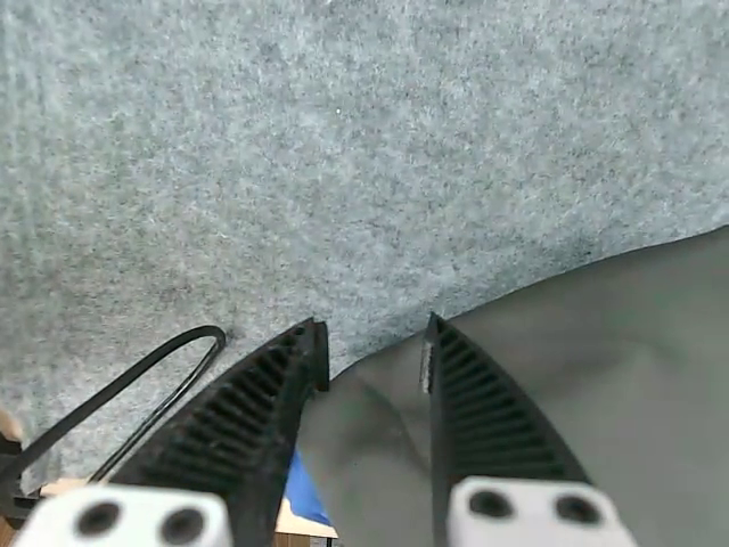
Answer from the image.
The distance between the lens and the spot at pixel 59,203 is 16.9 cm.
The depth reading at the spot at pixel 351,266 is 18.7 cm.
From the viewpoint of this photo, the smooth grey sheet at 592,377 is 17.0 cm away.
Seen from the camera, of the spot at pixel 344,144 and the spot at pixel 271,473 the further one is the spot at pixel 344,144.
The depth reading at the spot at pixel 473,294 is 19.5 cm.
